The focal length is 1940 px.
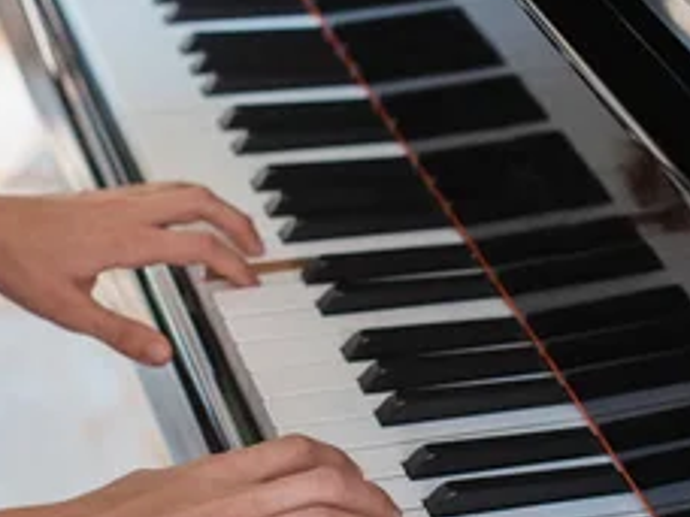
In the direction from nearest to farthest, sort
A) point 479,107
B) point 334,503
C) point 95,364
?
1. point 334,503
2. point 479,107
3. point 95,364

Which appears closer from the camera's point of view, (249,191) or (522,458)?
(522,458)

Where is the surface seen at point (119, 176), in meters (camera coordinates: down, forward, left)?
(-0.06, 1.49, 0.17)

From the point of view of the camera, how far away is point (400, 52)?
1.39 meters

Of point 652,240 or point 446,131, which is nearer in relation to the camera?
point 652,240

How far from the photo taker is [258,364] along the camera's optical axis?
4.14ft

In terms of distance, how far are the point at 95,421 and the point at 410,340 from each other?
1161 millimetres

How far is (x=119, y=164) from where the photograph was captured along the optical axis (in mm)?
1496

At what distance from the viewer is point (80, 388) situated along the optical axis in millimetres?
2401

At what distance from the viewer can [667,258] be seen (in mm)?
1081

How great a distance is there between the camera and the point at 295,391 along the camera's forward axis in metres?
1.24

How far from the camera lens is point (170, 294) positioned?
1373 mm

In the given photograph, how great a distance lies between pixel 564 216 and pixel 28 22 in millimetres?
637

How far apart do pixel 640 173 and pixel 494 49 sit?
0.66ft

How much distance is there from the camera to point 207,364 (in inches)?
51.4

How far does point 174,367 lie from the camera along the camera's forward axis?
1.37 m

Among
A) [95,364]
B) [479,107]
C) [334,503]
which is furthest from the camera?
[95,364]

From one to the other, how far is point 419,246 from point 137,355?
0.21 meters

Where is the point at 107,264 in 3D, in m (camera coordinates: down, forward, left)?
(0.00, 1.38, 0.17)

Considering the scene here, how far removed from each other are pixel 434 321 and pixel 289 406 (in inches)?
4.7

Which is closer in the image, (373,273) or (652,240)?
(652,240)

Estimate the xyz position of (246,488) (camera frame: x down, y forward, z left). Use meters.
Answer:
(0.13, 1.06, 0.05)
